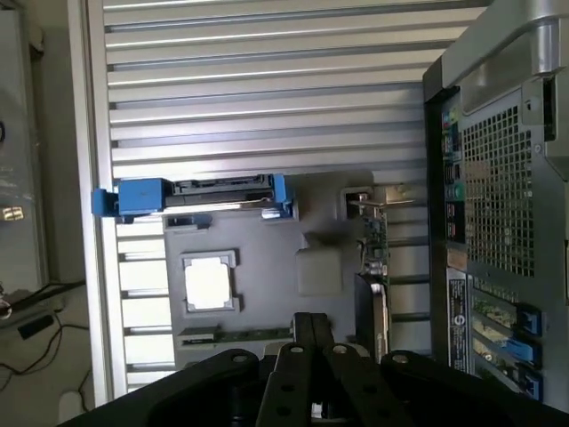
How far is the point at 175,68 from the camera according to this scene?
366 mm

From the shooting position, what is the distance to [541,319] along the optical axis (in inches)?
8.20

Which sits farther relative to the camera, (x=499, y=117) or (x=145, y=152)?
(x=145, y=152)

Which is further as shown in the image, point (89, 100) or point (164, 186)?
point (89, 100)

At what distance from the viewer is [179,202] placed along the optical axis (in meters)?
0.21

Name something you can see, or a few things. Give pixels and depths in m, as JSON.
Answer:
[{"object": "grey plastic tray", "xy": [266, 285], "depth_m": 0.358}, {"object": "ram", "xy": [236, 334], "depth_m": 0.359}, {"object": "square silver chip", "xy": [209, 283], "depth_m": 0.347}]

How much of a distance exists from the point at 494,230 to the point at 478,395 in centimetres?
20.8

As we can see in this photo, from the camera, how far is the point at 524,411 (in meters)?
0.08

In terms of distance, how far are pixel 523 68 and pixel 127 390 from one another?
1.477ft

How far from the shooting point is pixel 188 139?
368 millimetres

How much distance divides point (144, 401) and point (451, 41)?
1.329 ft

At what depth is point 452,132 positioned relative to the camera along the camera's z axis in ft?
1.04

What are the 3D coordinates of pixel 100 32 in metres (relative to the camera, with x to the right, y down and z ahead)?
(-0.195, -0.197, 0.368)

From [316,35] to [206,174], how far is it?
183 millimetres

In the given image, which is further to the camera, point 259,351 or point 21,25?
point 21,25

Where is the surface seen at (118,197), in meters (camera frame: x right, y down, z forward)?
(-0.105, -0.013, 0.221)

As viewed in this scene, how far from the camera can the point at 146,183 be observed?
0.676 feet

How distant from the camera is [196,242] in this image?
360mm
